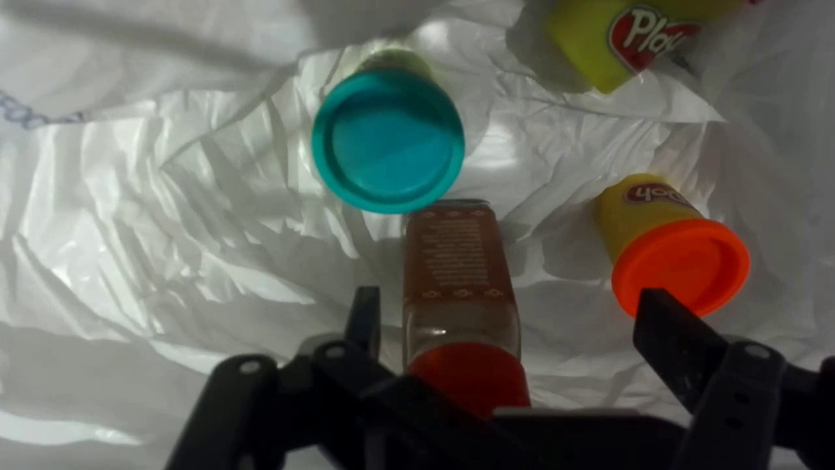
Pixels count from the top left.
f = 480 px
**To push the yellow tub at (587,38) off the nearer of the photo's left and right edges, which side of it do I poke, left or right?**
left

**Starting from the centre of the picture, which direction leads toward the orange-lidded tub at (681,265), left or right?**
right

